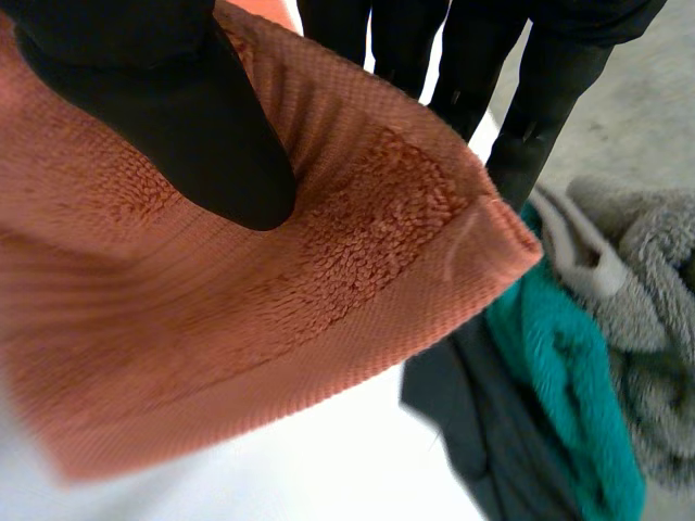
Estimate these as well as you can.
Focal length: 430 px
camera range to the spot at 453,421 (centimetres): 26.4
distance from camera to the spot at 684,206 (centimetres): 20.8
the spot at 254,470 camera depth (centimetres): 19.6
